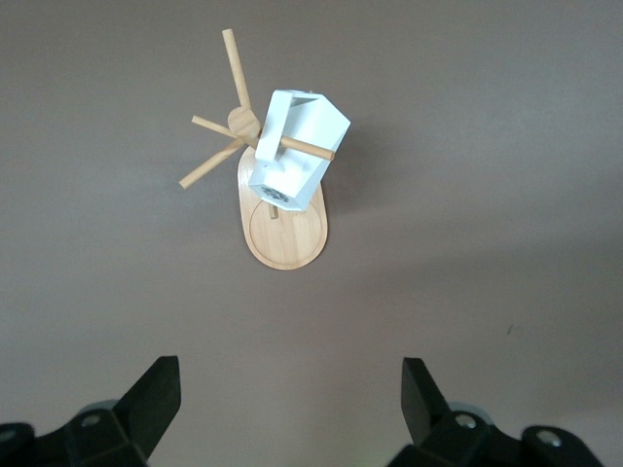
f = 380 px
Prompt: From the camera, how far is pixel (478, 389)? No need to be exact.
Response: 66 cm or so.

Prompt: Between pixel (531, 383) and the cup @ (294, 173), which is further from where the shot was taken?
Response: That would be pixel (531, 383).

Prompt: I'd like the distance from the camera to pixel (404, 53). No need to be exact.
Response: Its depth is about 60 cm.

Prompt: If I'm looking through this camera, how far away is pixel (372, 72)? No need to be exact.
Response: I'd say 60 cm.

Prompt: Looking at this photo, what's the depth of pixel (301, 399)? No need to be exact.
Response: About 66 cm.

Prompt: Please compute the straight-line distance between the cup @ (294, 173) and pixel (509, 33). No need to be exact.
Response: The distance is about 48 cm.

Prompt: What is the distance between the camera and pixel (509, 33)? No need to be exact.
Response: 60 cm or so.

